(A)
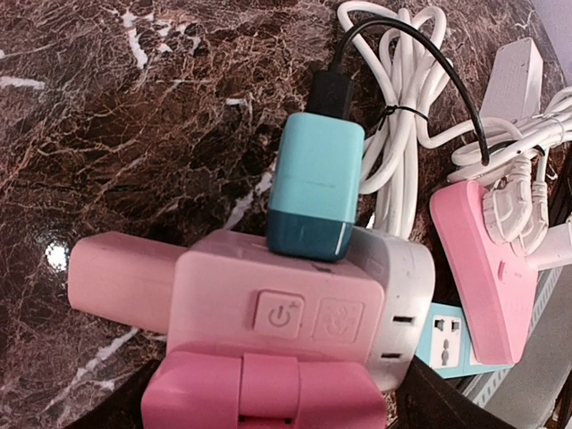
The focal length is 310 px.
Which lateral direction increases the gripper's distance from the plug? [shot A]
Left.

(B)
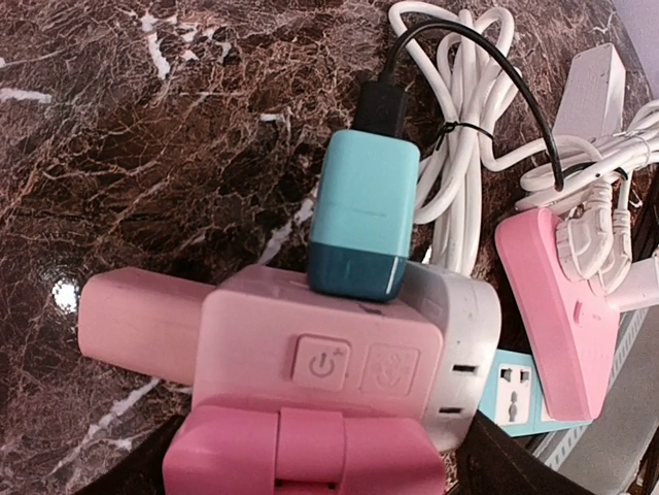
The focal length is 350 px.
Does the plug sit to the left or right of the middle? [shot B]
Right.

